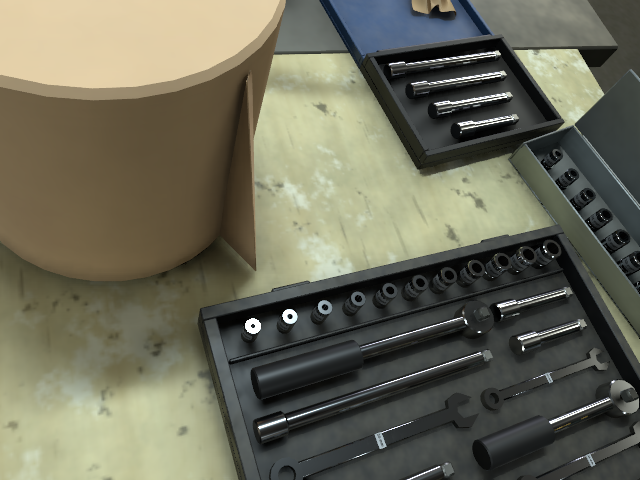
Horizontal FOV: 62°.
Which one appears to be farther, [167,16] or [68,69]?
[167,16]

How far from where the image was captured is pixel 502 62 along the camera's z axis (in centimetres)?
79.9

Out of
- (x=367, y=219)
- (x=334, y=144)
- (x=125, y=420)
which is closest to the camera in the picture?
(x=125, y=420)

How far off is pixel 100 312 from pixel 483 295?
0.392 metres

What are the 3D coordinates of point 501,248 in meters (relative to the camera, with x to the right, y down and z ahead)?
(0.202, 0.009, 0.599)

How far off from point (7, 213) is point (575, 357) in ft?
1.849

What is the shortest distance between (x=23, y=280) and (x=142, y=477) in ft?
0.679

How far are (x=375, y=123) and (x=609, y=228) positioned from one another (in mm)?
338

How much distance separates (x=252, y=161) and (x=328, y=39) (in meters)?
0.396

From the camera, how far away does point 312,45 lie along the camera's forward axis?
730mm

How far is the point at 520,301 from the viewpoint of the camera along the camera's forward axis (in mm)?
577

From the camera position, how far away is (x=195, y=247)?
52.0cm

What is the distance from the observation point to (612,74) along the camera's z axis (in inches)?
93.20

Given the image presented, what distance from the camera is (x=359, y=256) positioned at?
593 mm

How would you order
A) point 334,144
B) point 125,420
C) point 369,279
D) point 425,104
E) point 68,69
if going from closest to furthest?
point 68,69, point 125,420, point 369,279, point 334,144, point 425,104

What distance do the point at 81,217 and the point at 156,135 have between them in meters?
0.108

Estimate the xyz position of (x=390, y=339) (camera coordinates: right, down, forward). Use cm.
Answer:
(6.7, 9.5, 51.3)

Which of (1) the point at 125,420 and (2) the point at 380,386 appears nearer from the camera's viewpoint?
(1) the point at 125,420

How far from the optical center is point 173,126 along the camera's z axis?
1.110 feet

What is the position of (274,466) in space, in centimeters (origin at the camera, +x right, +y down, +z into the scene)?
(-3.8, 18.8, 44.5)

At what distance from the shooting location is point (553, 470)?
50.9 cm

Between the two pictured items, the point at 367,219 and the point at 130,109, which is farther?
the point at 367,219

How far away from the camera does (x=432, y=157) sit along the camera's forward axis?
0.657 metres
